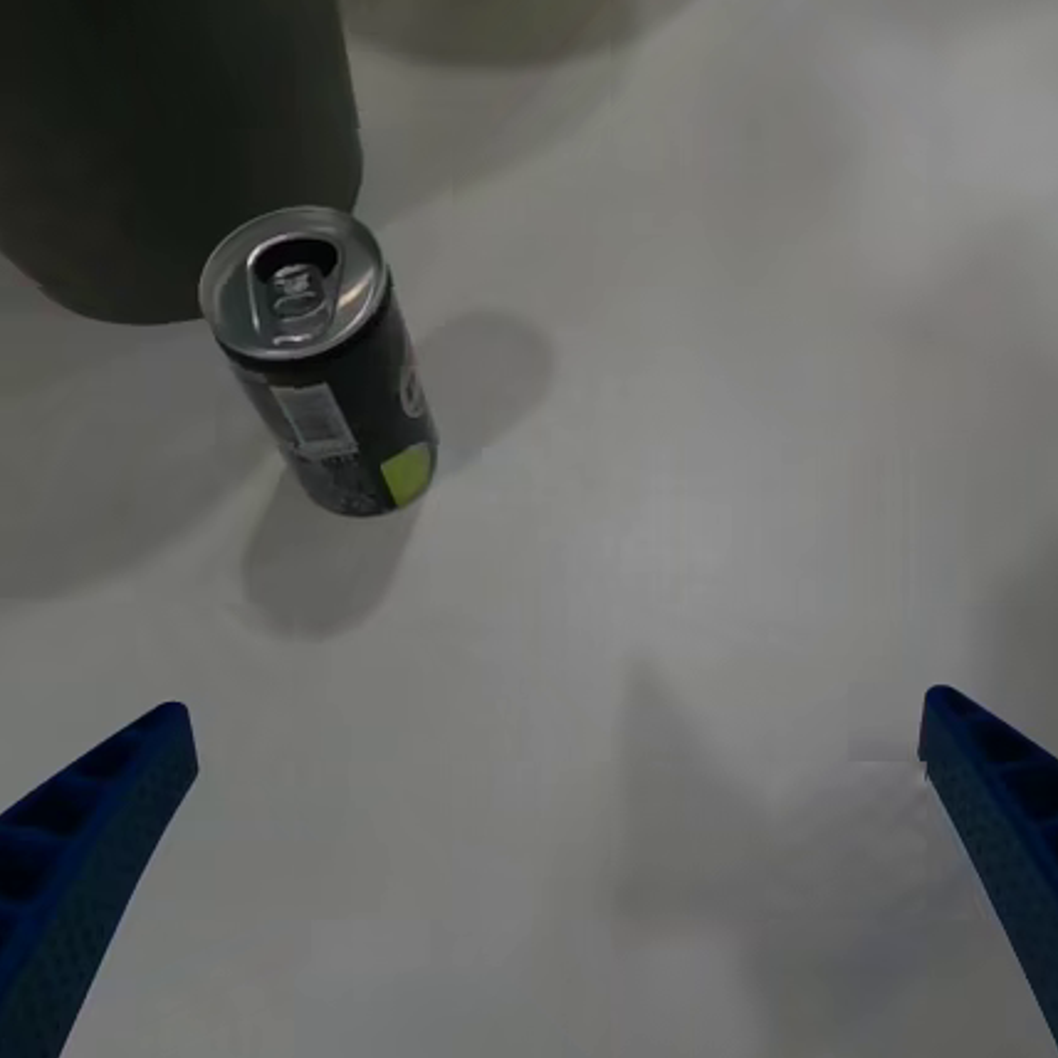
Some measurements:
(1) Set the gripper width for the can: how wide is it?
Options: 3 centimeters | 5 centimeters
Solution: 5 centimeters
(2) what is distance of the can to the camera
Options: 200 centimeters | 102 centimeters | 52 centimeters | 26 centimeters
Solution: 26 centimeters
